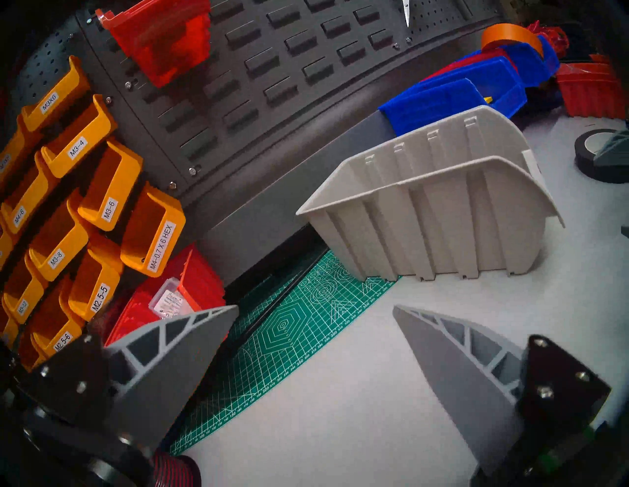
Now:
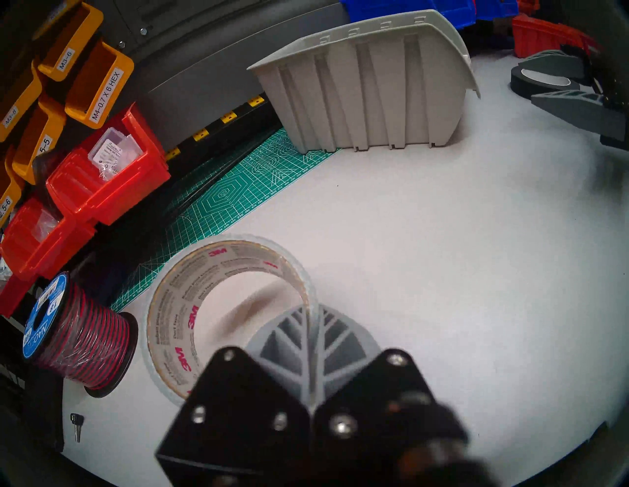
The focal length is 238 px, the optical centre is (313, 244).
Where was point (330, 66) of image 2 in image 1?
[381, 208]
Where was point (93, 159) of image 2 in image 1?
[154, 308]
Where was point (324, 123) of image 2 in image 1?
[381, 256]
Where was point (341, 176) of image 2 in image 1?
hidden
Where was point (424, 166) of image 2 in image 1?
[507, 305]
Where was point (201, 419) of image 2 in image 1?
on the gripper
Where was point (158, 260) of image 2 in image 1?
[219, 403]
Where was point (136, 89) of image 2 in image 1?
[195, 227]
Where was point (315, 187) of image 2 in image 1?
[380, 332]
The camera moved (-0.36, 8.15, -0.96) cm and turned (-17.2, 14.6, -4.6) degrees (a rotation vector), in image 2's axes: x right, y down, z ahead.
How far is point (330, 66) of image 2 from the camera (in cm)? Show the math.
Same point in image 1: (381, 208)
Lens distortion: too large to triangulate
Estimated depth ≈ 21.6 cm
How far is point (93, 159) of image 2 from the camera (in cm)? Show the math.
Same point in image 1: (154, 308)
Lens distortion: too large to triangulate
Estimated depth ≈ 22.5 cm
